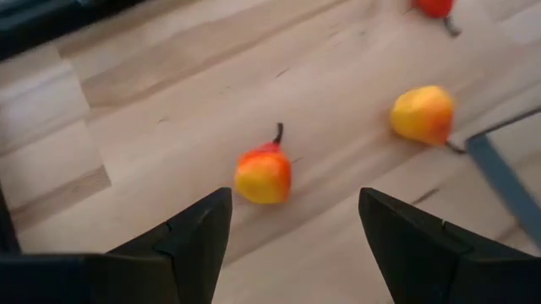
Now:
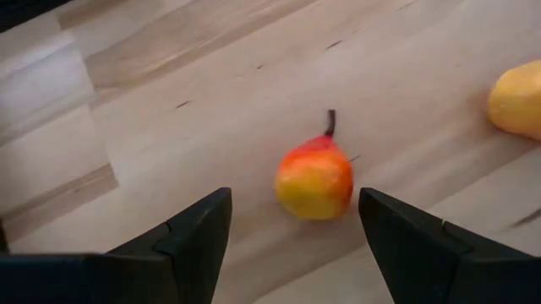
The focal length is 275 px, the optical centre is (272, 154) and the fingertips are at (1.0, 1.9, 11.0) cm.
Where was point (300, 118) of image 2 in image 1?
[256, 129]
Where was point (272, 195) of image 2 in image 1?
[235, 188]
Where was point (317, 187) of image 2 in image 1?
[266, 179]
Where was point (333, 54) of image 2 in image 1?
[282, 80]
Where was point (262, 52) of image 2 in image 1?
[228, 78]
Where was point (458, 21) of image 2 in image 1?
[375, 57]
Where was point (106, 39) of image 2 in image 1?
[99, 66]
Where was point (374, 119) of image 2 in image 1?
[311, 130]
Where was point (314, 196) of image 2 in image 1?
[264, 186]
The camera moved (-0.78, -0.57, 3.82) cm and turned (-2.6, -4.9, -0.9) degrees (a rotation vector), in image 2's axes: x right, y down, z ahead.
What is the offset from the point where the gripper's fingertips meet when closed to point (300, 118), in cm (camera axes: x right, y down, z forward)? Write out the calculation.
Same point in image 1: (256, 129)
Lens distortion: small
Corrected for the turn = (256, 129) rotated by (2.6, 4.9, 0.9) degrees = (280, 116)
Parallax in x = 280 - 300 = -20 px
Pixels from centre = 280 - 272 = 8 px
Depth = (focal length · move right - pixels from centre · move ahead) / parallax = (275 · (-0.78) - 8 · 3.82) / (-20) = (-214.5 - 30.56) / (-20) = -245.06 / (-20) = 12.3 cm
Right of the camera = (x - centre x) · depth / focal length = (300 - 272) · 12.3 / 275 = 1.3 cm
Down from the camera = (y - centre y) · depth / focal length = (118 - 154) · 12.3 / 275 = -1.6 cm
Offset = (right, down, depth) - fingertips = (1.3, -1.6, 12.3) - (1.0, 1.9, 11.0) = (0.3, -3.5, 1.3) cm
Between the fingers? no
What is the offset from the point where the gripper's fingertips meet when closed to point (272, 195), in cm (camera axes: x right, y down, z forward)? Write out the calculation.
Same point in image 1: (235, 188)
Lens distortion: small
Corrected for the turn = (235, 188) rotated by (2.6, 4.9, 0.9) degrees = (258, 175)
Parallax in y = 175 - 195 = -20 px
Pixels from centre = 175 - 154 = 21 px
Depth = (focal length · move down - pixels from centre · move ahead) / parallax = (275 · (-0.57) - 21 · 3.82) / (-20) = (-156.75 - 80.22) / (-20) = -236.97 / (-20) = 11.8 cm
Right of the camera = (x - centre x) · depth / focal length = (272 - 272) · 11.8 / 275 = 0.0 cm
Down from the camera = (y - centre y) · depth / focal length = (195 - 154) · 11.8 / 275 = 1.8 cm
Offset = (right, down, depth) - fingertips = (0.0, 1.8, 11.8) - (1.0, 1.9, 11.0) = (-1.0, -0.1, 0.8) cm
Between the fingers? maybe
